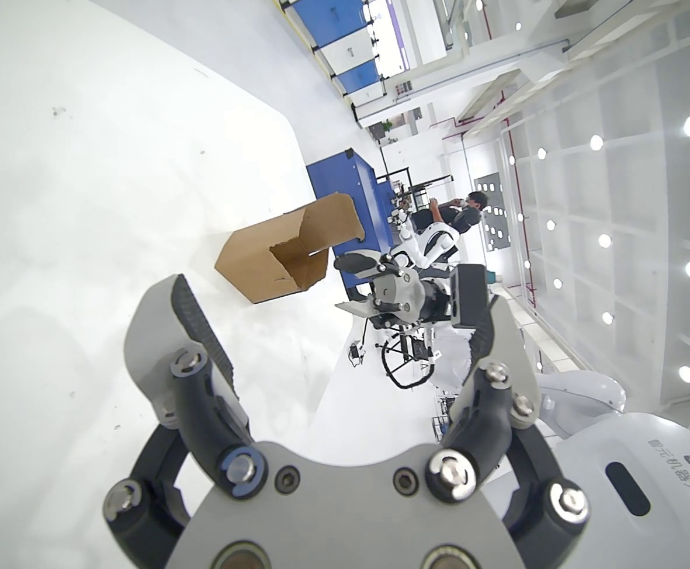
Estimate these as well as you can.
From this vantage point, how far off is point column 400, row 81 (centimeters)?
approximately 557.1 centimeters

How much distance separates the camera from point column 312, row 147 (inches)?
approximately 124.9 inches

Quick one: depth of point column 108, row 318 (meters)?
approximately 0.211 meters

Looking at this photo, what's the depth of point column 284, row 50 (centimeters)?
approximately 310.6 centimeters

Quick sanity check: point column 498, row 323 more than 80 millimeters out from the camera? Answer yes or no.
yes

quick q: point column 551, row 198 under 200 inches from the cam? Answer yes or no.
no

